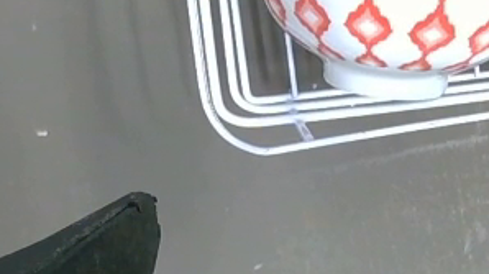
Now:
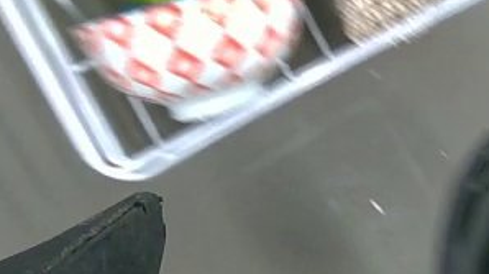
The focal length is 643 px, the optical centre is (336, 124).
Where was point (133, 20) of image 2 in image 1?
out of view
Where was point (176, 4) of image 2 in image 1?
out of view
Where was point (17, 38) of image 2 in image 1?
out of view
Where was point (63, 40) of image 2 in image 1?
out of view
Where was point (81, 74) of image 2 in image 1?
out of view
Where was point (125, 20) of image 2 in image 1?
out of view
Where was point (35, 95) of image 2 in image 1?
out of view
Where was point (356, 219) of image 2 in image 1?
out of view
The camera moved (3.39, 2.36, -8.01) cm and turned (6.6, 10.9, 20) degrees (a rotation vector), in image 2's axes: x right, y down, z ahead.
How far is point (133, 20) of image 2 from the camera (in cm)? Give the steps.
Match in image 1: out of view, so can't triangulate
Depth ~ 28.2 cm
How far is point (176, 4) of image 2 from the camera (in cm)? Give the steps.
Match in image 1: out of view, so can't triangulate
Depth ~ 27.8 cm
